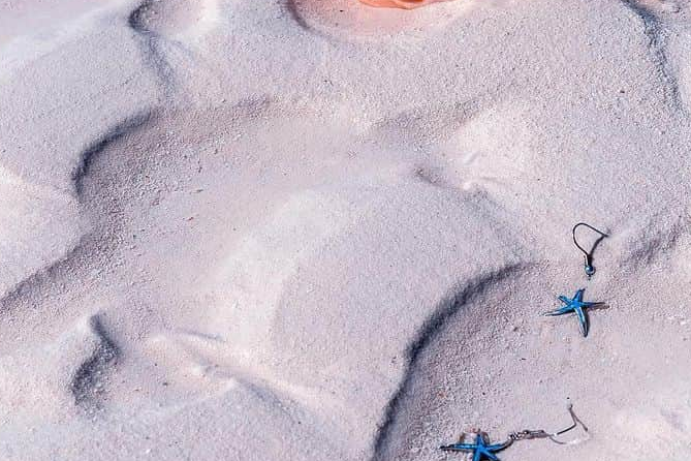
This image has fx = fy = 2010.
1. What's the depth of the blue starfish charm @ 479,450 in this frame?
72.7 cm
